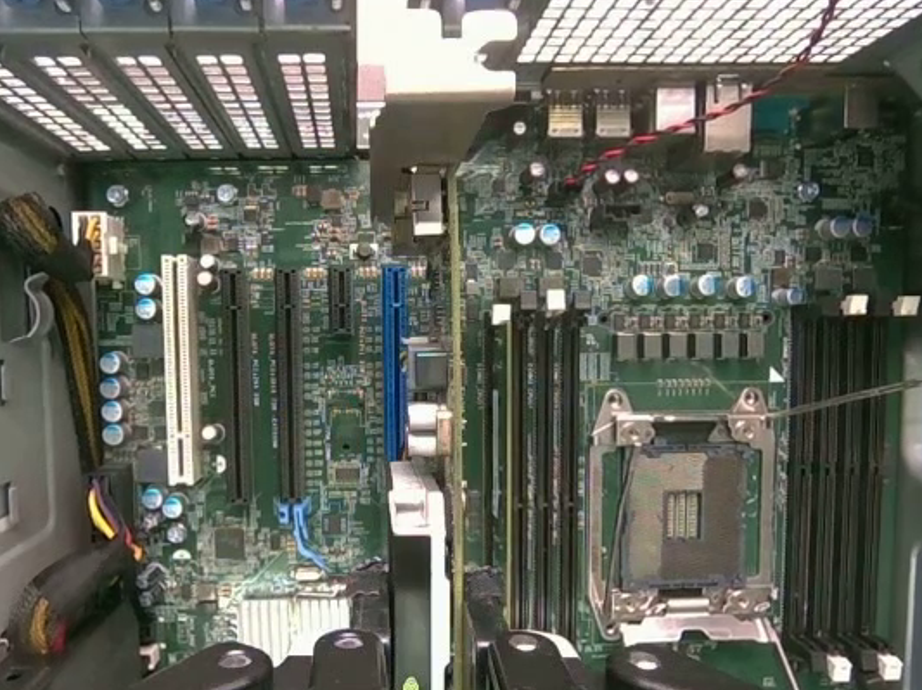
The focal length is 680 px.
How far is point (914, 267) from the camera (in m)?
0.27
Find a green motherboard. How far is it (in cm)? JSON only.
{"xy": [332, 466], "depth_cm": 27.0}
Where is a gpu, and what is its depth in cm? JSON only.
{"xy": [421, 561], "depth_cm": 13.4}
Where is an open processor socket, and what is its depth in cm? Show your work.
Position in the image: (687, 517)
Endpoints: (681, 412), (681, 635)
Size in pixels = 635 − 412 = 223 px
Physical size ≈ 8.8 cm
Distance = focal length × physical size ÷ size in pixels = 680 × 8.8 ÷ 223 = 26.8 cm
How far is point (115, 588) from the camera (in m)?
0.24
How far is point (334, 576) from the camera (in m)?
0.27
